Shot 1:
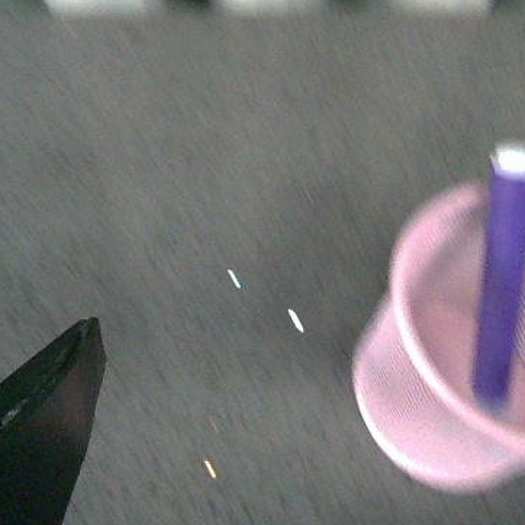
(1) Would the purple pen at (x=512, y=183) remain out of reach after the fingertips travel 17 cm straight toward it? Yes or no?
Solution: No.
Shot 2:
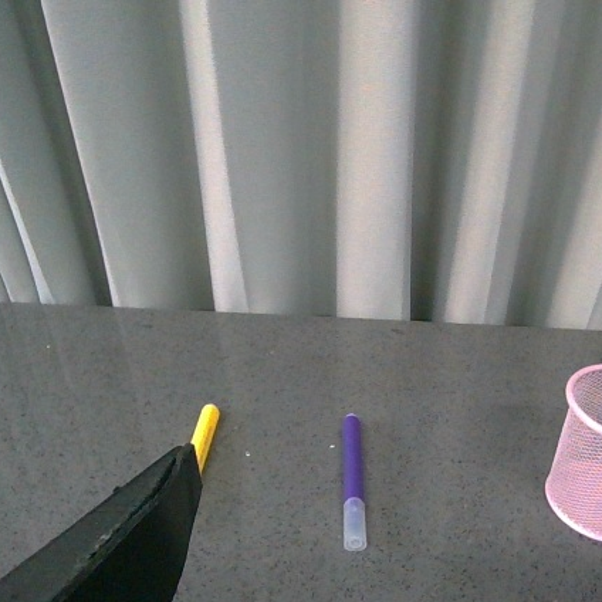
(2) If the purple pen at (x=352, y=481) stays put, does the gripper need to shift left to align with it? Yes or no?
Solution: Yes.
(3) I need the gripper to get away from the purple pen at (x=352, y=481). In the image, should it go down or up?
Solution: up
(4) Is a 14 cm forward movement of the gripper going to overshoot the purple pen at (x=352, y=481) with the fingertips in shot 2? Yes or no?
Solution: No.
